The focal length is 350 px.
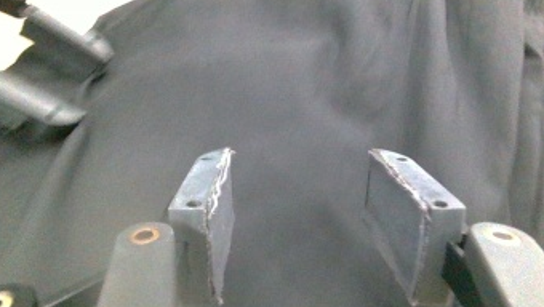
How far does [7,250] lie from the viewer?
133mm

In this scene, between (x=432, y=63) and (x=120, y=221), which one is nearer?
(x=120, y=221)

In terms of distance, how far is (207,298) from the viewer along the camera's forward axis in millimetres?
73

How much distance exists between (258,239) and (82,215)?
0.073 meters

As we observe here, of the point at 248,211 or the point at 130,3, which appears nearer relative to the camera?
the point at 248,211

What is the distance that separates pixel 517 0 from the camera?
0.733 feet

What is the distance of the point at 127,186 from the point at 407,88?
153 mm

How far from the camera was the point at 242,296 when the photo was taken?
0.420 feet

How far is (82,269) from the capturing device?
0.122m

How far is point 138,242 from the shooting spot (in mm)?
65

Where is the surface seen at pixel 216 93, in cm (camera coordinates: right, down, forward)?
(-3.0, -3.2, 18.7)

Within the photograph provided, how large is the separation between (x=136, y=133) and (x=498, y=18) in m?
0.222

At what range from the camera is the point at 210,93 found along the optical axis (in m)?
0.187

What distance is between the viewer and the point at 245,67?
7.67 inches

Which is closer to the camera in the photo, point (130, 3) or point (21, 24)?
point (21, 24)

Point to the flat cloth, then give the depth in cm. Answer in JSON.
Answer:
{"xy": [316, 67], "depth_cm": 20.0}

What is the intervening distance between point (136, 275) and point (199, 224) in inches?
0.67

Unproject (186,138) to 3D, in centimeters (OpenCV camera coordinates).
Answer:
(-4.3, -0.8, 17.4)
